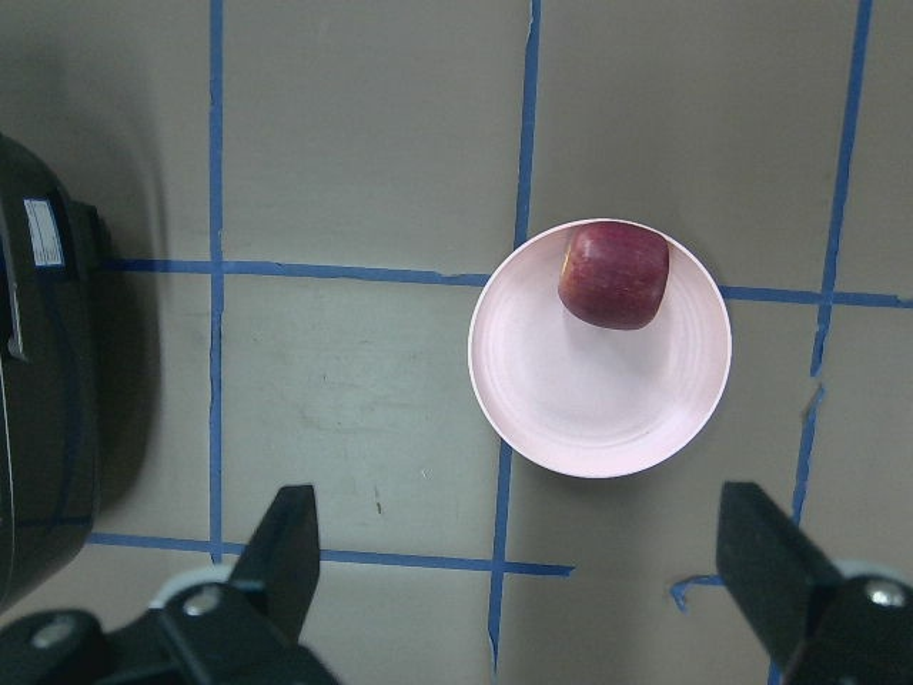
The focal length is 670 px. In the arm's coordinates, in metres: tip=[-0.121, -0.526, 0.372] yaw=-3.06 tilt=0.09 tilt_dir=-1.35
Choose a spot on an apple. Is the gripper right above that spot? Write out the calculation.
Apple: at (614, 278)
Going straight down, the gripper lands at: (500, 335)
Offset right in the picture: about 0.075 m
Offset up in the picture: about 0.045 m
Picture right, in the arm's axes = (cos(yaw), sin(yaw)) = (cos(-3.06), sin(-3.06)) = (-0.997, -0.082)
Picture up, in the arm's axes = (-sin(yaw), cos(yaw)) = (0.082, -0.997)
Move = offset right * picture right + offset up * picture up = 0.075 * (-0.997, -0.082) + 0.045 * (0.082, -0.997) = (-0.071, -0.051) m
Goal = tip + move = (-0.121, -0.526) + (-0.071, -0.051) = (-0.192, -0.577) m
Distance to move = sqrt((-0.071)^2 + (-0.051)^2) = 0.087 m
Lined up (within 0.02 m)? 0.087 >= 0.02, so no
